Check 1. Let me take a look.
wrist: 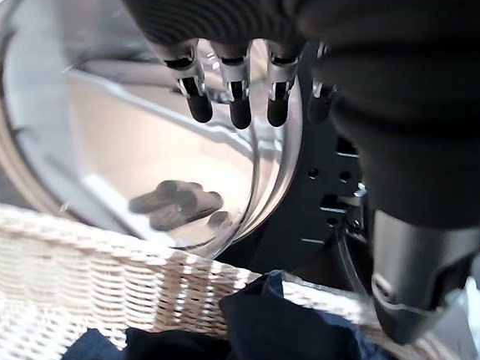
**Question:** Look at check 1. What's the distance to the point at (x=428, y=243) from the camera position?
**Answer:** It's 0.066m away.

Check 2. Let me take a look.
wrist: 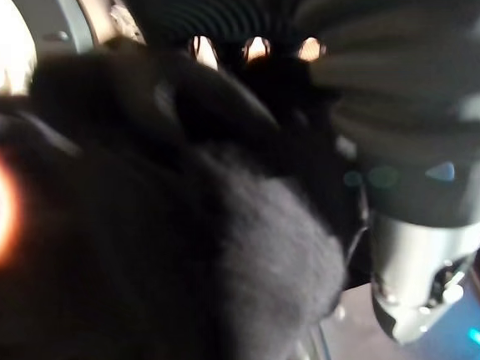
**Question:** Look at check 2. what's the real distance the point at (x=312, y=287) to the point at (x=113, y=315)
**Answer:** Roughly 0.055m in a straight line.

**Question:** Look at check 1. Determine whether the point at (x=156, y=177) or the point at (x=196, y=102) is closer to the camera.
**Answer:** Should be the point at (x=196, y=102).

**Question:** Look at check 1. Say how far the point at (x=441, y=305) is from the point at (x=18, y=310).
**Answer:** They're about 0.275m apart.

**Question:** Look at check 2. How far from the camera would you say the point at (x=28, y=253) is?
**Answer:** Somewhere near 0.071m.

